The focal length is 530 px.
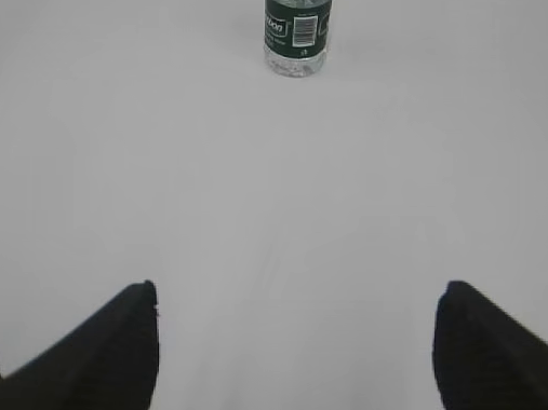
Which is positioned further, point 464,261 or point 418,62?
point 418,62

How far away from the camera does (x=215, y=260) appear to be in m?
0.380

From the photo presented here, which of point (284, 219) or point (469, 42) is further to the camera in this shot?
point (469, 42)

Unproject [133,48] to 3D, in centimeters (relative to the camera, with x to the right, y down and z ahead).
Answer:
(-13.4, -15.0, 51.1)

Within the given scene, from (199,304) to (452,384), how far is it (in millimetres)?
268

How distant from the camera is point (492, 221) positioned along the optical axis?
16.04 inches

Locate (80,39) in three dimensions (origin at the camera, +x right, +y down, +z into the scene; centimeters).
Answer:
(-18.4, -15.9, 51.5)

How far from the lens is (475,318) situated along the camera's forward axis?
96mm

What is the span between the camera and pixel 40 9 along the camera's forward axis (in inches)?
21.20

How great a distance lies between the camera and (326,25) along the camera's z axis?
1.542ft

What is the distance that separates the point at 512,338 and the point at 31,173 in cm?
40.4

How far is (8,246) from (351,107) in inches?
11.67

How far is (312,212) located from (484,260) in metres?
0.132

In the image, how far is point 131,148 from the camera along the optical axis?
43.8cm

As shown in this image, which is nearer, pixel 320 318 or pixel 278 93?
pixel 320 318

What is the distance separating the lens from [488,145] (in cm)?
45.4

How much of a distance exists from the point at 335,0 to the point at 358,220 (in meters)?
0.289

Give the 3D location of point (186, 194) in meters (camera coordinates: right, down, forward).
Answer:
(-0.067, -0.008, 0.414)

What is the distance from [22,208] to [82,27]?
21.6cm

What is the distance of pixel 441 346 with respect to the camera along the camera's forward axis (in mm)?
114

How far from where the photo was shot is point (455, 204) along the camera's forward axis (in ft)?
1.365
